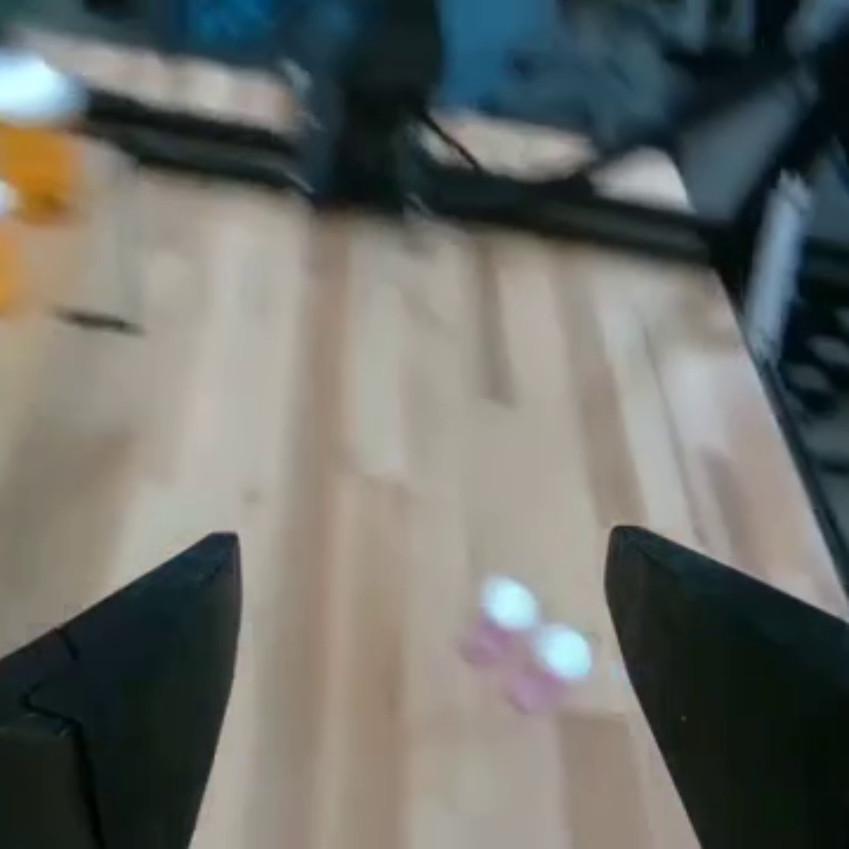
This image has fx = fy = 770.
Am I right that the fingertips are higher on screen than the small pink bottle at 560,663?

Yes.

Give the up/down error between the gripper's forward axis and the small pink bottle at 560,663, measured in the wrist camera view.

Moving 0.190 meters down aligns it.

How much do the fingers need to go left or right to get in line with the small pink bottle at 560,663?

Close to 0.095 meters right.

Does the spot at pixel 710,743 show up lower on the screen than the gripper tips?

Yes.

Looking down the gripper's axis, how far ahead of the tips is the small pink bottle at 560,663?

About 0.232 meters along the axis.

